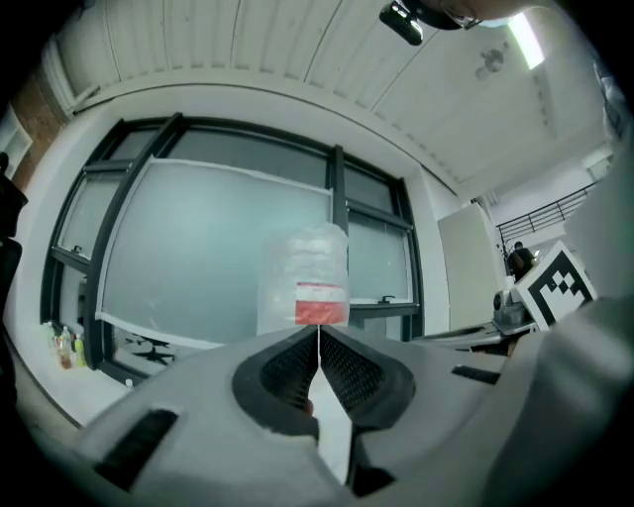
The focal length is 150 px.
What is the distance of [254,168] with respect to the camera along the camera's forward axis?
1104mm

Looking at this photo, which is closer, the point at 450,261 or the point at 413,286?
the point at 450,261

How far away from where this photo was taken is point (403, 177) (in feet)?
5.12

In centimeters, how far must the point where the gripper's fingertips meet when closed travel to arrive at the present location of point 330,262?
26.3

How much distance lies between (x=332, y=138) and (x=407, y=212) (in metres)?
1.10

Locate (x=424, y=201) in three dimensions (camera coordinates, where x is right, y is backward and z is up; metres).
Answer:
(1.111, -1.291, 0.533)

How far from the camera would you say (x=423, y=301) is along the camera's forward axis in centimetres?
114.2

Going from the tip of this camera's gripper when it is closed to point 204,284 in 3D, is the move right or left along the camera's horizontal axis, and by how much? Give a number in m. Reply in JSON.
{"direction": "left", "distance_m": 0.651}

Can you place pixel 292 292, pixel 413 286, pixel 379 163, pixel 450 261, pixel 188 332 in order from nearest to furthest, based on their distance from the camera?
pixel 292 292 < pixel 188 332 < pixel 450 261 < pixel 413 286 < pixel 379 163

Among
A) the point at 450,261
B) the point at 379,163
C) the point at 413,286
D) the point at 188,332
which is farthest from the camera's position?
the point at 379,163

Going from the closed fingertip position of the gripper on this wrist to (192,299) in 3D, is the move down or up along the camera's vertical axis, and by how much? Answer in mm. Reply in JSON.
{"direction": "down", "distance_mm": 212}

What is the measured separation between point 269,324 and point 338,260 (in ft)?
0.76

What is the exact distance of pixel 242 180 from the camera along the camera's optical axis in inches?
37.99

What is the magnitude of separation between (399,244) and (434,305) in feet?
2.13

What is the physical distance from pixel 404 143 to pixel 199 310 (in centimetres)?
230.5

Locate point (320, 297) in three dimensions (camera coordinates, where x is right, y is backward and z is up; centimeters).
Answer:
(1.0, -33.8, -10.3)

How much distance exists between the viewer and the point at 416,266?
1.25 metres

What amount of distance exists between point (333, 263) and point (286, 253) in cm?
11.9

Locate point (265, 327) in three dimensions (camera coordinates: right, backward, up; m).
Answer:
(-0.122, -0.334, -0.181)

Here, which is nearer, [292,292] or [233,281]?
[292,292]

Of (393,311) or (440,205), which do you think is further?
(440,205)

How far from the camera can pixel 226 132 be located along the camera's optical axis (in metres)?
1.06

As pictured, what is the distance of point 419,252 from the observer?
50.54 inches

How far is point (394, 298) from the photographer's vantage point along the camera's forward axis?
114.0 centimetres

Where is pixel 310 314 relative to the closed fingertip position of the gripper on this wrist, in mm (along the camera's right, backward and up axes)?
(-20, -210, -84)

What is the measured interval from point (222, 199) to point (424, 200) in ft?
5.92

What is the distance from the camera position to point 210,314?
71.1cm
